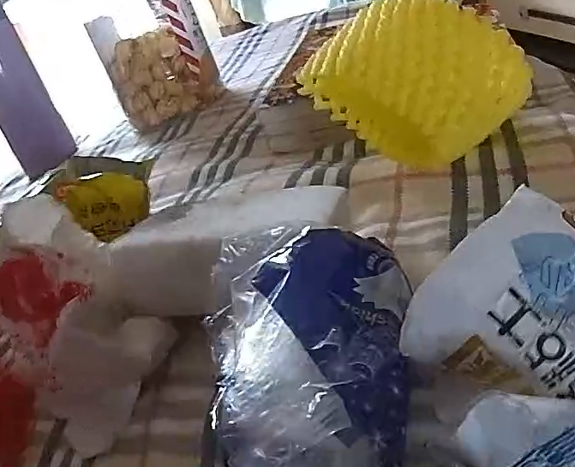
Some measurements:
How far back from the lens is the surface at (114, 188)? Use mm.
approximately 238 millimetres
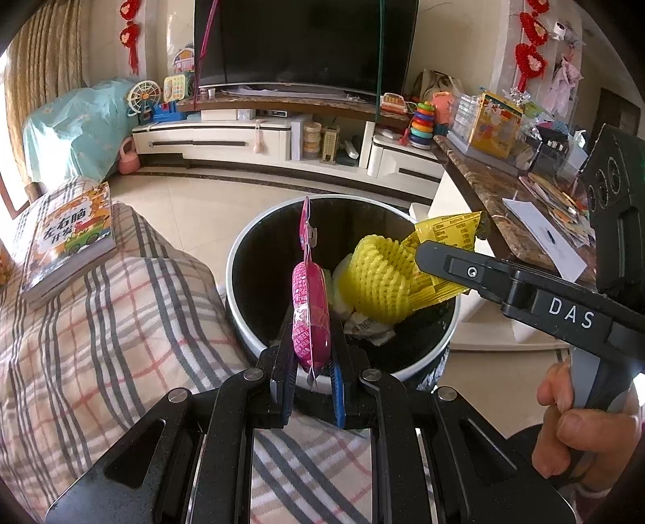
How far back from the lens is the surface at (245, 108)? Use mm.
approximately 1072 millimetres
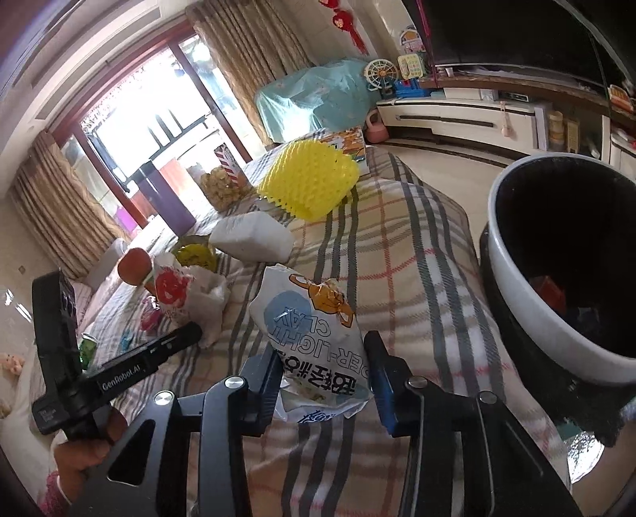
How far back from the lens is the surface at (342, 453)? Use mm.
approximately 100 millimetres
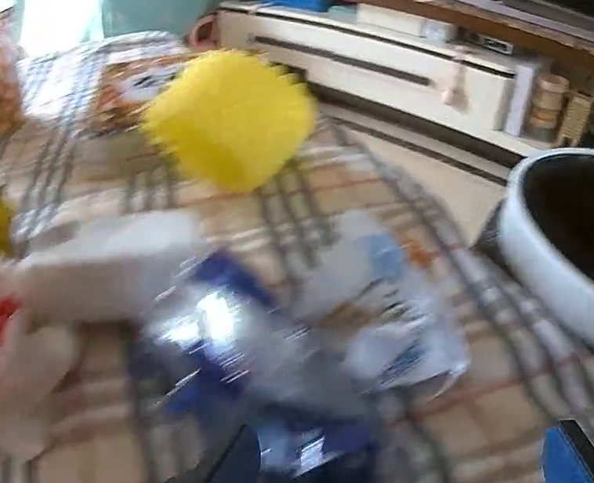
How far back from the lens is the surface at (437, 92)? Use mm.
approximately 1363 millimetres
